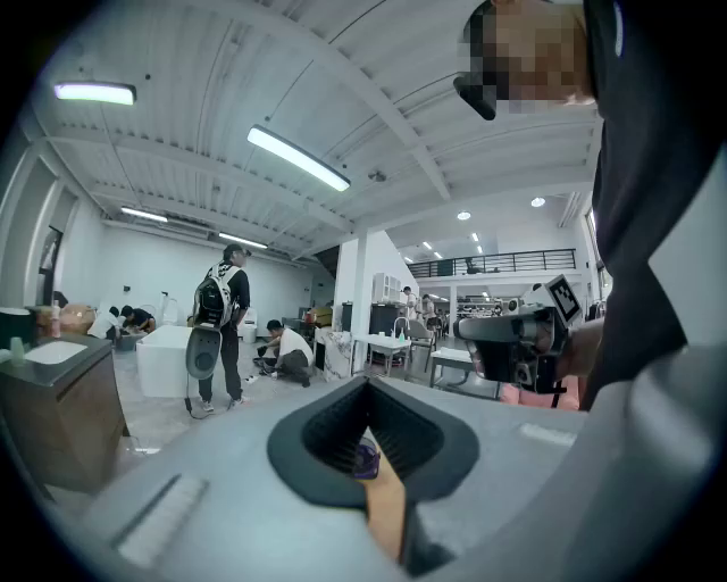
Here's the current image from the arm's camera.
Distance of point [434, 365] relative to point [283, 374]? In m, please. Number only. 2.174
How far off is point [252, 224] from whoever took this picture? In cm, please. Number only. 326.4
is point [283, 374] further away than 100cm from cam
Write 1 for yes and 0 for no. 1
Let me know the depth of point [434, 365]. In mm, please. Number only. 1598
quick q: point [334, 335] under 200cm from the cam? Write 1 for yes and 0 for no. 0
